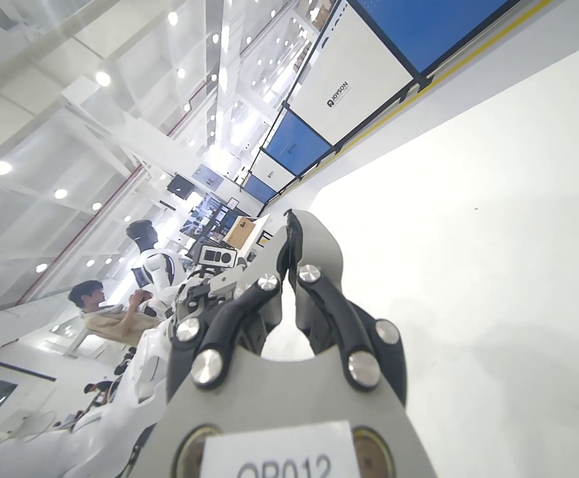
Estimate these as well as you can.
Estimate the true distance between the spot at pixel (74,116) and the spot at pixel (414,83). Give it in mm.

6409 mm.

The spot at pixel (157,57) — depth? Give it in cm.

491.6 cm.

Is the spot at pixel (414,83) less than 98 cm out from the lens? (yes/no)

No.

